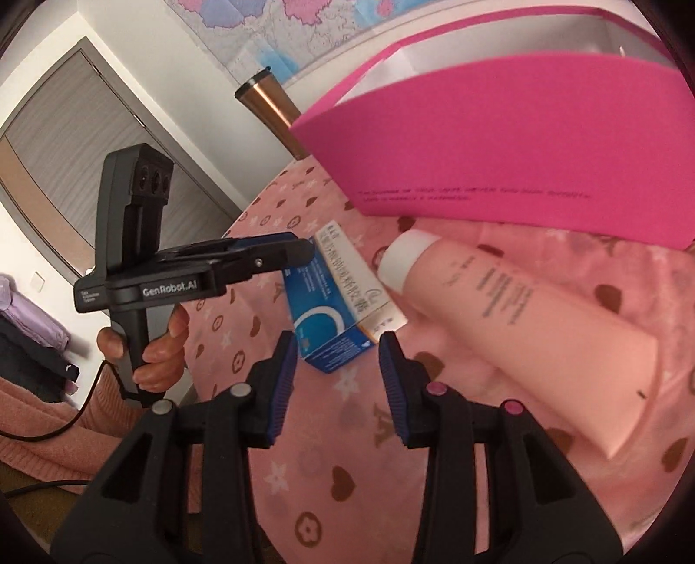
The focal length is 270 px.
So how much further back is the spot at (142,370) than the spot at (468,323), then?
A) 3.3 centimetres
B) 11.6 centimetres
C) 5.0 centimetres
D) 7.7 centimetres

C) 5.0 centimetres

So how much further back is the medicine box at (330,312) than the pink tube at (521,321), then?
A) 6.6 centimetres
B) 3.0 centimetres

A) 6.6 centimetres

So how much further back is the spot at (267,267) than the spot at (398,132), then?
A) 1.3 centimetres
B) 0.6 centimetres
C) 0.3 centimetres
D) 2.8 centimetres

D) 2.8 centimetres

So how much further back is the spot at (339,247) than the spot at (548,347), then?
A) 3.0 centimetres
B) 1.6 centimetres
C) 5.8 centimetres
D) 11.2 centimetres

D) 11.2 centimetres

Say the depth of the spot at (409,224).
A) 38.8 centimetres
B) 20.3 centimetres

B) 20.3 centimetres

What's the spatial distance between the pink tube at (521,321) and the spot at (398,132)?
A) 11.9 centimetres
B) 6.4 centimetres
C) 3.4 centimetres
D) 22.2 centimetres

A) 11.9 centimetres

